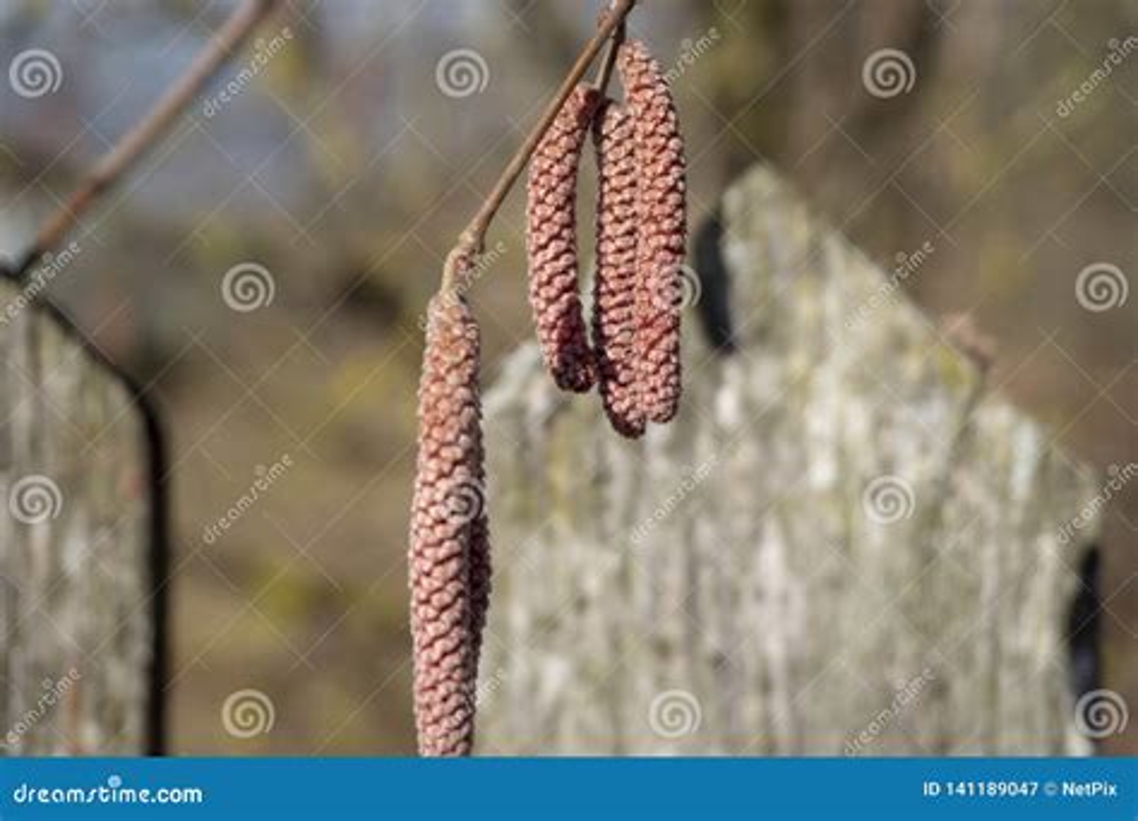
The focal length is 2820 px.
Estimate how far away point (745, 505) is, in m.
0.450
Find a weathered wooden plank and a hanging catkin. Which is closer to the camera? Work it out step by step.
Weathered wooden plank: at (783, 534), depth ≈ 45.0 cm
Hanging catkin: at (450, 534), depth ≈ 30.0 cm
Depths: 30.0 < 45.0
Closer to the camera: hanging catkin
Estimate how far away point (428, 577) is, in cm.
30.2
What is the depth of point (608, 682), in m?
0.449
